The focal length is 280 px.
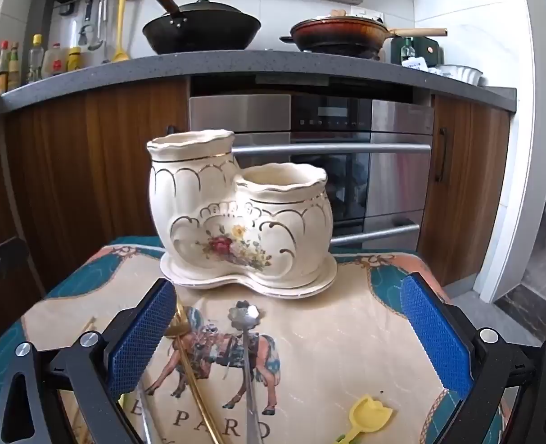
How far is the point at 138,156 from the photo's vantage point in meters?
0.49

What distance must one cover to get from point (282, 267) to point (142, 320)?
0.508ft

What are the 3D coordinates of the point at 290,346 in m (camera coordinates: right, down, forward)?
(0.013, 0.100, 0.206)

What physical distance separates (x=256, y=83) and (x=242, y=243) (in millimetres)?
489

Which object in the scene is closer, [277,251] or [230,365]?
[230,365]

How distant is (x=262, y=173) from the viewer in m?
0.27

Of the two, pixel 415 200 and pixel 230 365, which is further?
pixel 415 200

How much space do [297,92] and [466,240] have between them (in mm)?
758

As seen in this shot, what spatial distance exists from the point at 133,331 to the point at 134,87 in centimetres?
50.6

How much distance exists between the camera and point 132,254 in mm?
327

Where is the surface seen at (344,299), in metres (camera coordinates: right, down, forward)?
(0.068, 0.075, 0.255)

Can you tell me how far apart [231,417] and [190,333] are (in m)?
0.09

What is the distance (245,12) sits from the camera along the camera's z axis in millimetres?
865

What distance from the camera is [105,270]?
0.953 feet

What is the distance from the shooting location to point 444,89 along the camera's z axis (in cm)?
54.3

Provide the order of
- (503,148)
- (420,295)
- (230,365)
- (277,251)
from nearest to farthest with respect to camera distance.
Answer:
(420,295) → (230,365) → (277,251) → (503,148)

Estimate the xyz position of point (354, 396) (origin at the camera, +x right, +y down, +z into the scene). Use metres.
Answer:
(0.052, 0.120, 0.156)

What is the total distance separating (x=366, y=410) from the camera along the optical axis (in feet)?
0.45

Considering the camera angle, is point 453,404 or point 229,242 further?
point 229,242

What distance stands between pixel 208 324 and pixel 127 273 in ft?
0.44

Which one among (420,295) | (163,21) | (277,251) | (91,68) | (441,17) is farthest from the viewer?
(441,17)

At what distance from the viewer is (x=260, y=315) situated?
0.795ft

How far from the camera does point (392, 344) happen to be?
0.20 metres
